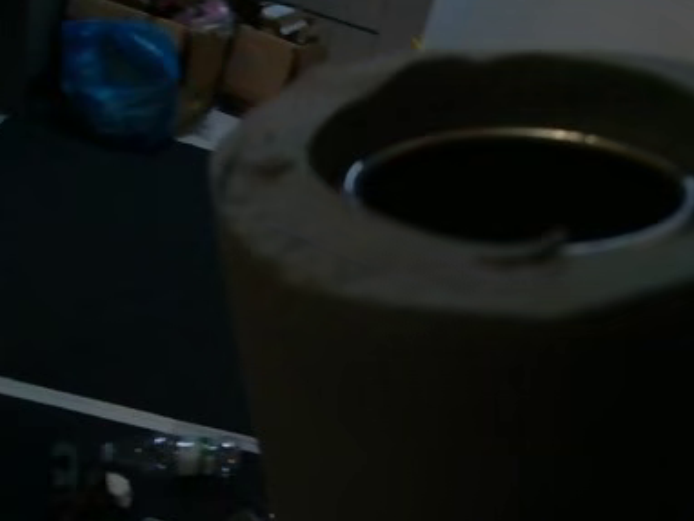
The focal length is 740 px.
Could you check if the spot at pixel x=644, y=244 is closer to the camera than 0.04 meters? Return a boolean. false
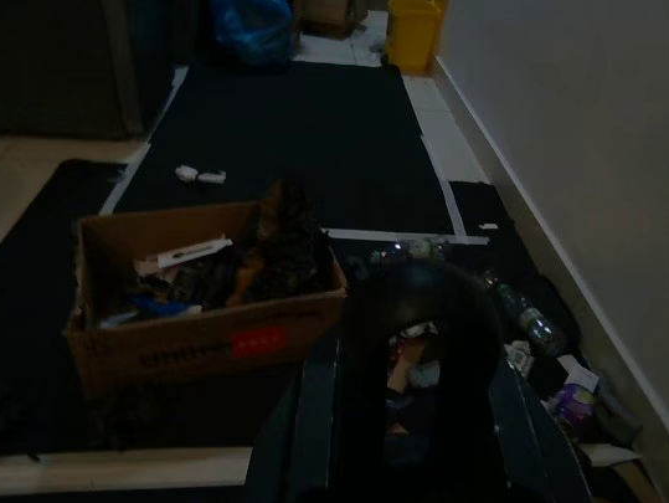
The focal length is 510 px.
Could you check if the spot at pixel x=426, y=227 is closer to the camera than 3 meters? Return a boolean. true
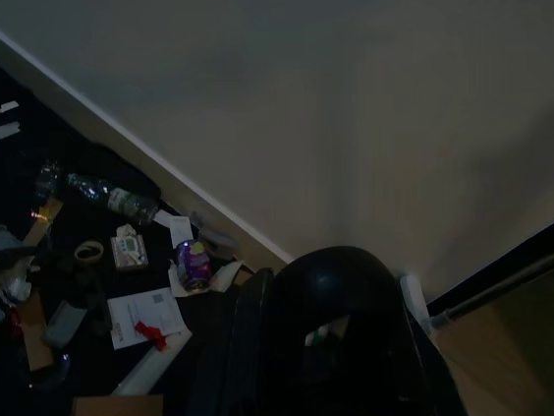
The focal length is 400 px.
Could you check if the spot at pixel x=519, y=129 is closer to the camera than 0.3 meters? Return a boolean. false
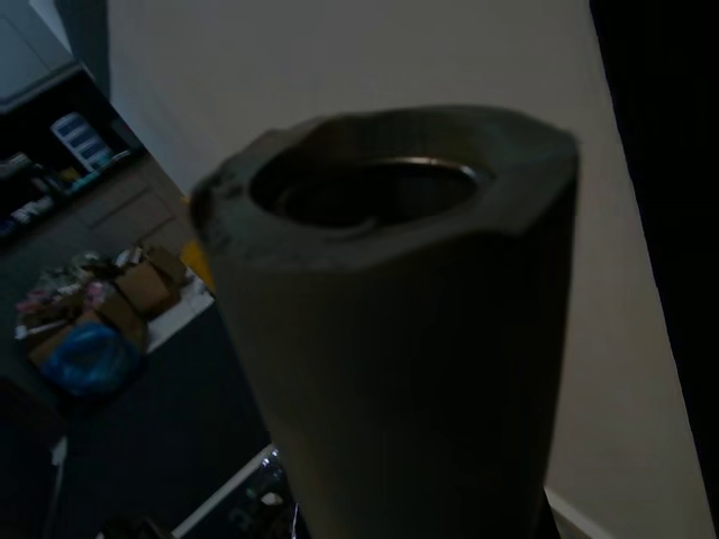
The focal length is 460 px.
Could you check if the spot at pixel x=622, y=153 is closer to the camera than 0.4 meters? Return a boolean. true
